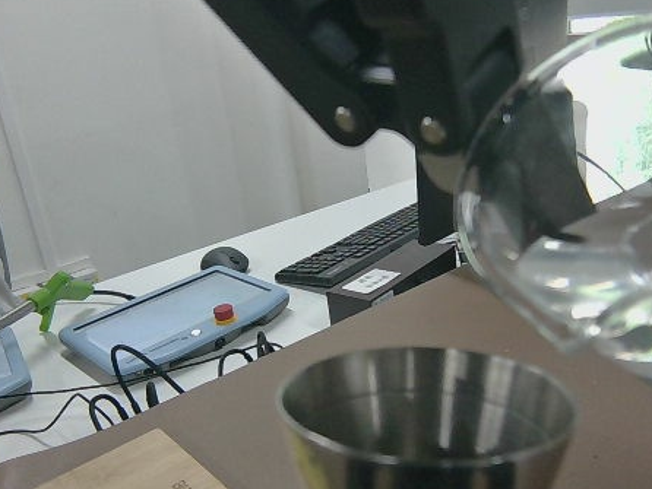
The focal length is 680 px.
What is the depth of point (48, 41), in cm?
230.8
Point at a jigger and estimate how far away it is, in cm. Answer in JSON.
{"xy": [429, 448], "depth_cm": 13.1}
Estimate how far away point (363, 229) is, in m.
1.343
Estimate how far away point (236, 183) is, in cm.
289.0
